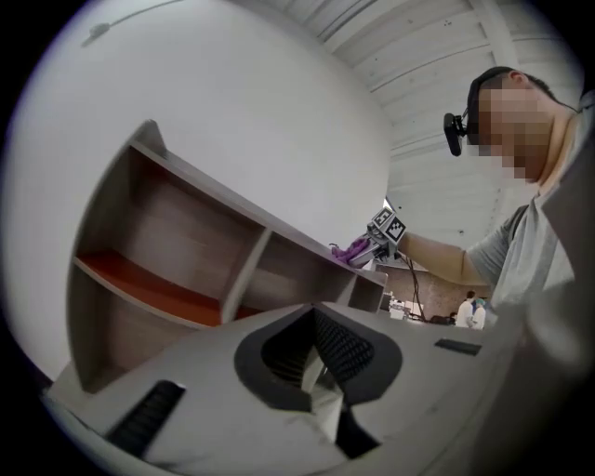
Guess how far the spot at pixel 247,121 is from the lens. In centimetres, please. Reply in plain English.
Seen from the camera, the spot at pixel 247,121 lies at a depth of 35.9 centimetres.
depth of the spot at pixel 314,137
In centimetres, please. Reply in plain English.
The distance between the lens and the spot at pixel 314,137 is 50.8 centimetres.
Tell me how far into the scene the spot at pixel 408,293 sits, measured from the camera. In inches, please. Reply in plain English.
From the viewpoint of this photo, the spot at pixel 408,293 is 173.5 inches away.
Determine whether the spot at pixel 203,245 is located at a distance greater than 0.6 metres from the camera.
no
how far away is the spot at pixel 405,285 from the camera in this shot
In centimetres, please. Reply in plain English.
The camera sees the spot at pixel 405,285 at a depth of 462.2 centimetres.
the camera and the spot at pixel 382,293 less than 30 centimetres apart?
no
